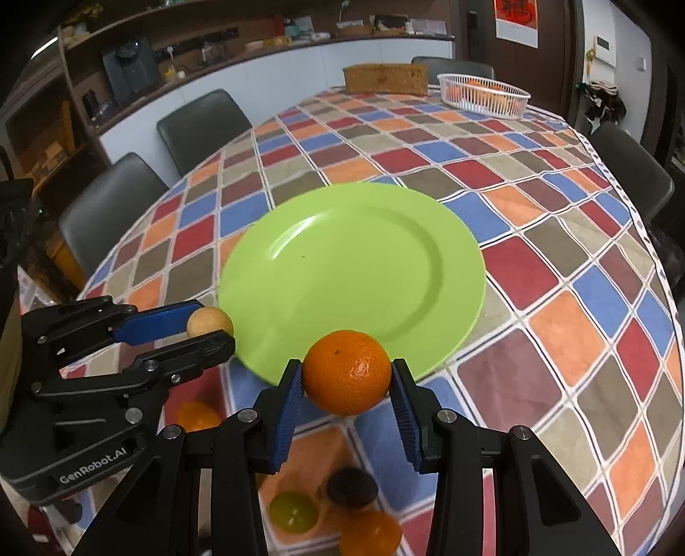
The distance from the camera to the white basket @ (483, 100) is 45.5 cm.
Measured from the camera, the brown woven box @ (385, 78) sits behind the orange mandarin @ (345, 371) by 47.6 cm.
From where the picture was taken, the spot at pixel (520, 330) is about 16.8 cm away.
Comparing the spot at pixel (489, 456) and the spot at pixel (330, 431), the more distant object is the spot at pixel (330, 431).
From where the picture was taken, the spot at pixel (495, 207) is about 25.1 cm away.
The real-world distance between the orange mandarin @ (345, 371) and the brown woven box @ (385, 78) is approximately 82.7 cm.
